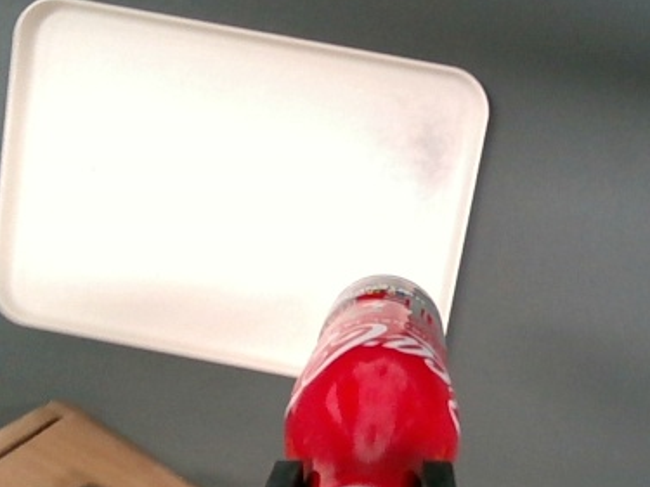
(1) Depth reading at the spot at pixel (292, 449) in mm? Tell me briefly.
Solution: Estimated at 168mm.
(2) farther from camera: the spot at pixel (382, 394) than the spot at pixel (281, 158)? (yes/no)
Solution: no
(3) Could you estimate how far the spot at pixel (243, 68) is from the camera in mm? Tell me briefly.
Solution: 546mm, roughly.
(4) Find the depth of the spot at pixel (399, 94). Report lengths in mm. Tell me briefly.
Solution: It's roughly 531mm from the lens.
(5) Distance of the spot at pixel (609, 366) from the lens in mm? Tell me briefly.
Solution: It's 533mm away.
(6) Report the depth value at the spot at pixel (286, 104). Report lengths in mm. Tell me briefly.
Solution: That's 544mm.
